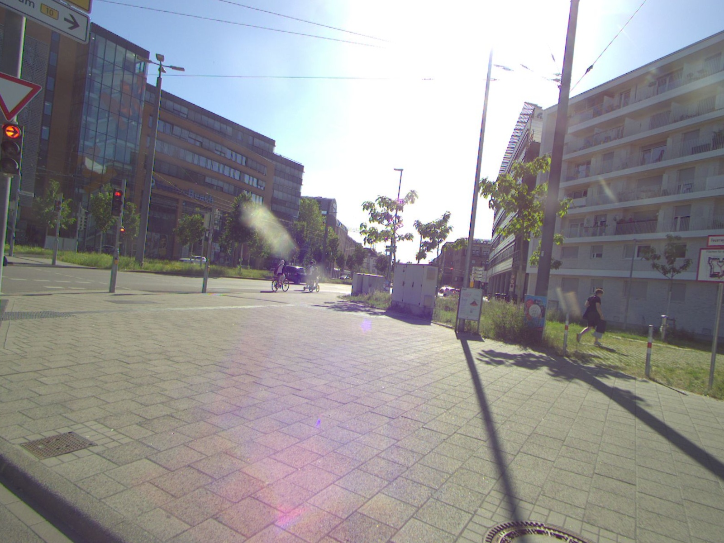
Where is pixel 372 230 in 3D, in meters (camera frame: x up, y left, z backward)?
(2.18, -0.57, -24.72)

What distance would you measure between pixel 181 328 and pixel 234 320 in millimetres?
2066

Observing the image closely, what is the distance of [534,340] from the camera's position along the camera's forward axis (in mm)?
11464

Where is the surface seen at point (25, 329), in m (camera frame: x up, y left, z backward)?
(-0.87, 5.25, -7.03)

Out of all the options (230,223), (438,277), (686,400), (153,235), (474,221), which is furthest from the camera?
(153,235)

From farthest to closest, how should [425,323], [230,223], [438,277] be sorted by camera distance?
[230,223], [438,277], [425,323]

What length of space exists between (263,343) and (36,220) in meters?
67.0

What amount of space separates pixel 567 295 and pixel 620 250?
7.26m

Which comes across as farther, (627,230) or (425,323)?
(627,230)

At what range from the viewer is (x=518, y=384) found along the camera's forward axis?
653 cm

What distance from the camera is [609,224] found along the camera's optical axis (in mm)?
39882

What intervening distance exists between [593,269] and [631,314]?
530 centimetres

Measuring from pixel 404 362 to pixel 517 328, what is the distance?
18.5 feet

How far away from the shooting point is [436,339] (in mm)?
10662

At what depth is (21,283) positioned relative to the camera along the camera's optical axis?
1413cm

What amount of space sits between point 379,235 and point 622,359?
15028mm

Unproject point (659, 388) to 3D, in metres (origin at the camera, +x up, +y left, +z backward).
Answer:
(-1.89, -5.00, -7.38)

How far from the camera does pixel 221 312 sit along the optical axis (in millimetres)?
11726

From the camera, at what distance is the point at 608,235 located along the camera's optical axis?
39653 mm

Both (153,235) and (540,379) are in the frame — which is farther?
(153,235)

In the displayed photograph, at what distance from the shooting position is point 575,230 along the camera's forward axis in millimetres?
42803

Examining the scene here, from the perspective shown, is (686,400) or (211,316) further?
(211,316)

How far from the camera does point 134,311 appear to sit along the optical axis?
1024 cm
